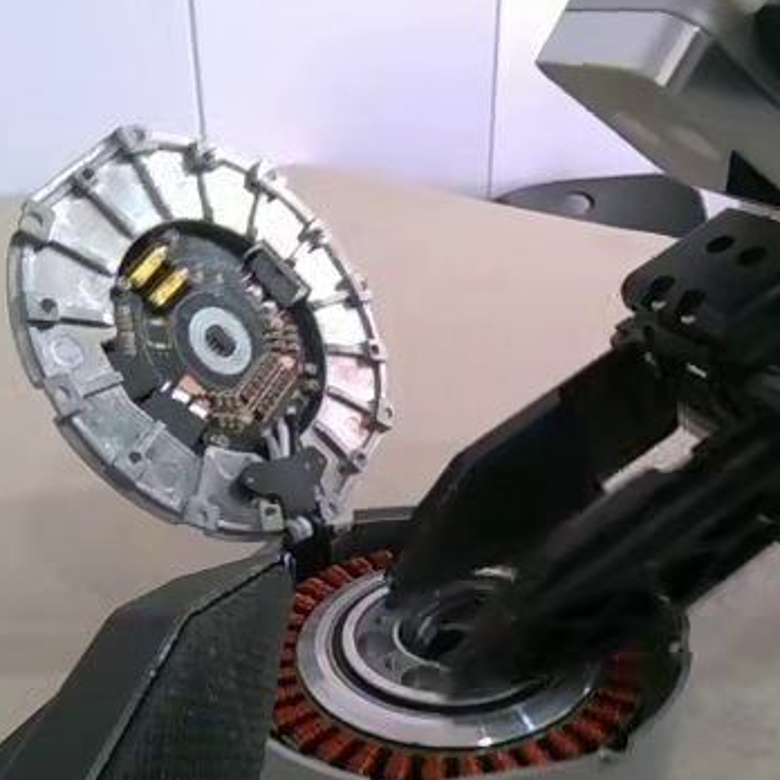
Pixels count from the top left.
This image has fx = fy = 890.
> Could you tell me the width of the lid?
8.4 cm
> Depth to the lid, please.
17.7 cm
